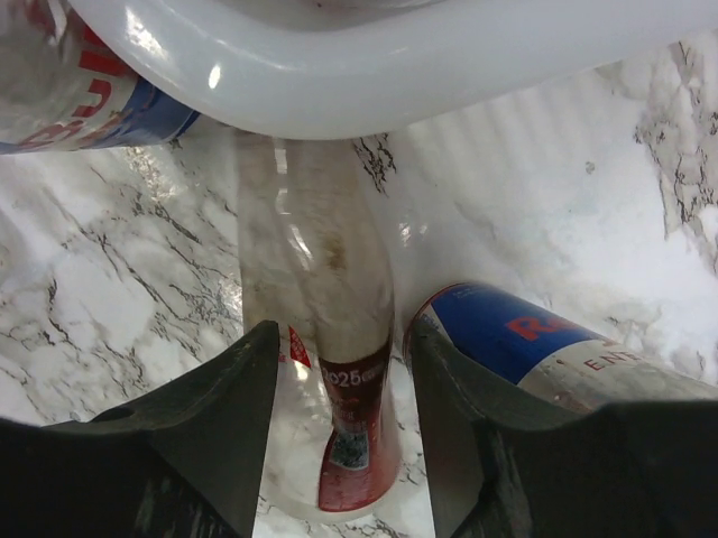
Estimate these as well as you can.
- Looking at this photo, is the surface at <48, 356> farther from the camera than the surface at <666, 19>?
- Yes.
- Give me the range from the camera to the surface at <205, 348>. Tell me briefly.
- Close to 18.3 centimetres.
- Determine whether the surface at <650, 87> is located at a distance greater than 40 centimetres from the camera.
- No.
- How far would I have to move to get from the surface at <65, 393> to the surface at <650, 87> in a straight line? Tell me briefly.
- Approximately 26.5 centimetres.
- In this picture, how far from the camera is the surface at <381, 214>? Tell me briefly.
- Roughly 17.1 centimetres from the viewpoint.
